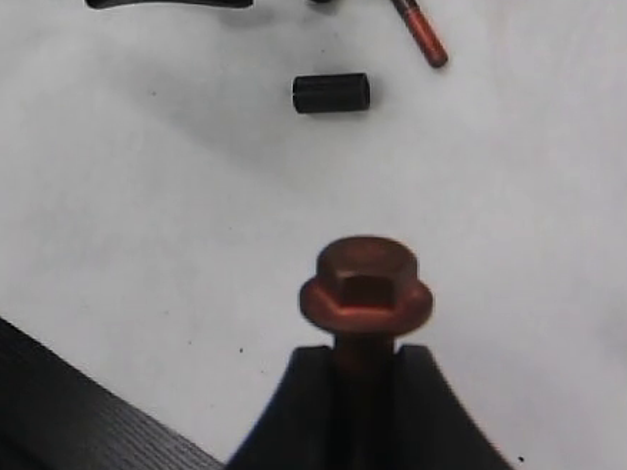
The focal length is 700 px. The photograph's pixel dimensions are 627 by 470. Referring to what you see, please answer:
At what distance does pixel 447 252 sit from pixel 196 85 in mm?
153

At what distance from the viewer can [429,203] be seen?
317mm

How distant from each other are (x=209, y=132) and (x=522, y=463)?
0.210 metres

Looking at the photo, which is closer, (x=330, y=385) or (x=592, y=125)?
(x=330, y=385)

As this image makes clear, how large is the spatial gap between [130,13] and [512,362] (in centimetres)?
26.0

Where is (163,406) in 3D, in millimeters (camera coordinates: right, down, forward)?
(-70, 80, 340)

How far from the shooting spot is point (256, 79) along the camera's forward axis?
1.139 feet

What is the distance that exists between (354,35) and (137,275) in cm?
15.9

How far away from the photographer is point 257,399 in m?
0.328

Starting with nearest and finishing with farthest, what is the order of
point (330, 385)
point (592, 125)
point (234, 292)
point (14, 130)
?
point (330, 385) → point (592, 125) → point (234, 292) → point (14, 130)

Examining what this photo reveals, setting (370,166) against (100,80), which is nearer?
(370,166)

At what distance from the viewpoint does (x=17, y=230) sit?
0.372 m

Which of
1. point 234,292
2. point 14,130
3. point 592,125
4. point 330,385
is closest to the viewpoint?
point 330,385

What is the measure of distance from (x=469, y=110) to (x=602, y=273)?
0.305 ft

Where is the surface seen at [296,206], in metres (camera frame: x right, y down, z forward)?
(-0.008, -0.014, 0.334)

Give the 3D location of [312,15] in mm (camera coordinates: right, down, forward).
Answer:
(-1, -110, 343)

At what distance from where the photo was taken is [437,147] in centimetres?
31.9

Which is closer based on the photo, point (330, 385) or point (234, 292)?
point (330, 385)

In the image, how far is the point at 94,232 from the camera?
1.182 feet

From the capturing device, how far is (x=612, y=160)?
0.975 feet

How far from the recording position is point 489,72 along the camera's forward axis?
12.44 inches

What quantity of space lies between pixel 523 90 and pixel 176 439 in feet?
0.742

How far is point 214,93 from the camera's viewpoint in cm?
35.2
